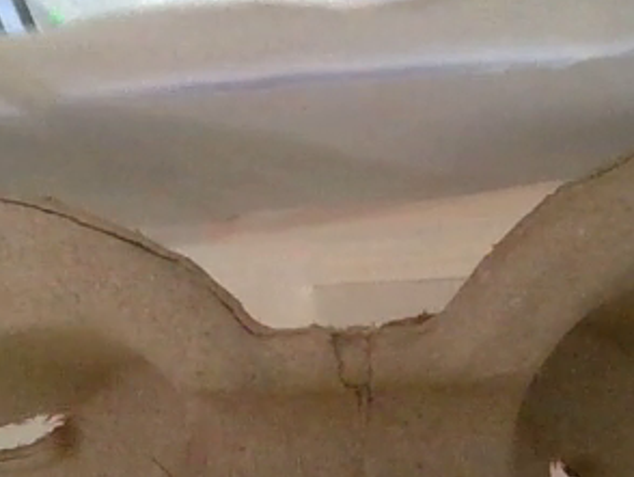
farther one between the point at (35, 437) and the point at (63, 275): the point at (35, 437)
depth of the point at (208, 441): 8.3 centimeters
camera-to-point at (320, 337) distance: 8.0 centimeters
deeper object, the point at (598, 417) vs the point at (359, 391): the point at (598, 417)
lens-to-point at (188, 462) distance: 8.8 centimeters
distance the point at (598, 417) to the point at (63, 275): 6.7 centimeters
